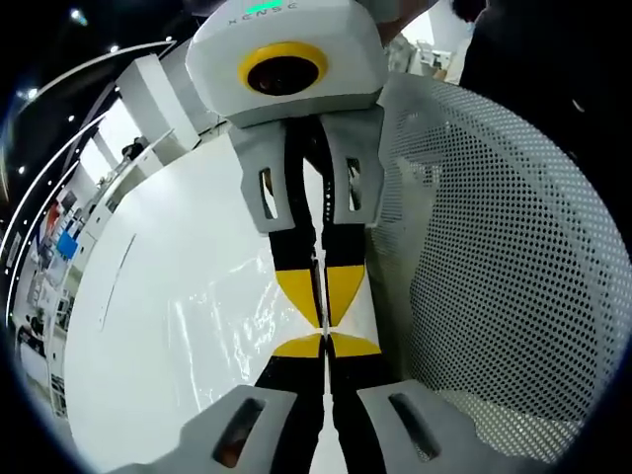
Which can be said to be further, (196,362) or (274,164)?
(196,362)

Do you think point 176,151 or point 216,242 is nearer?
point 216,242

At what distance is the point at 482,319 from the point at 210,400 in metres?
0.257

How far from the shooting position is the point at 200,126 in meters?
3.806

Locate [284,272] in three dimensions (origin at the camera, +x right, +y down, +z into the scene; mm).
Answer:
(-21, 19, 115)

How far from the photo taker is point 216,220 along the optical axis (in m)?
0.326

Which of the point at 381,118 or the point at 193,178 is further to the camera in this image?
the point at 193,178

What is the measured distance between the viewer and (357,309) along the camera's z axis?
7.23 inches

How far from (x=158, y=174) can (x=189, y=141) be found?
374.6cm

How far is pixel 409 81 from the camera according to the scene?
0.504 feet

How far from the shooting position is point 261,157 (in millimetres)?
101

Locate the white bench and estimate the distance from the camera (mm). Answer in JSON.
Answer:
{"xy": [148, 296], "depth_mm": 261}

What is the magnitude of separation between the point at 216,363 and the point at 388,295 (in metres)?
0.196

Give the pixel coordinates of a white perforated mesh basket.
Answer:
(504, 257)

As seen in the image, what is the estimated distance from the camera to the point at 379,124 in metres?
0.092

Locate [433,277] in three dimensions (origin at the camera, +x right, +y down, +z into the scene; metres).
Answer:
(0.090, 0.032, 0.150)

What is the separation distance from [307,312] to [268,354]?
94 millimetres

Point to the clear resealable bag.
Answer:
(222,316)

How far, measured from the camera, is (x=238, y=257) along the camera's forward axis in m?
0.261

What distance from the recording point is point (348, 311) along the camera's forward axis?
18.5 cm
